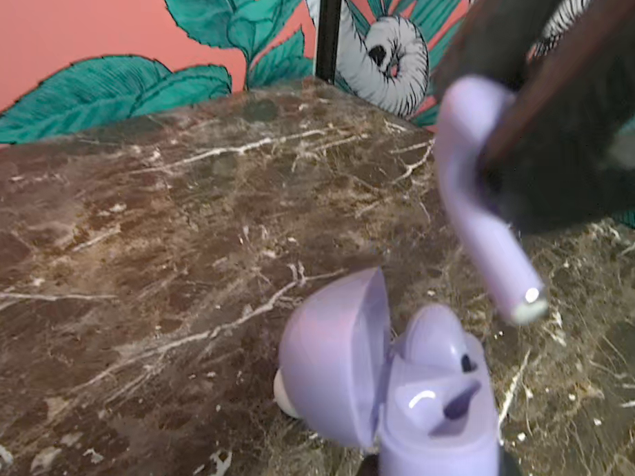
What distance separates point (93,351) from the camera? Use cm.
The camera is 40.7cm from point (93,351).

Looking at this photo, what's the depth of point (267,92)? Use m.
About 0.822m.

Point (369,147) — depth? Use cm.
Around 70.1cm.

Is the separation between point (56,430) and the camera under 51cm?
Yes

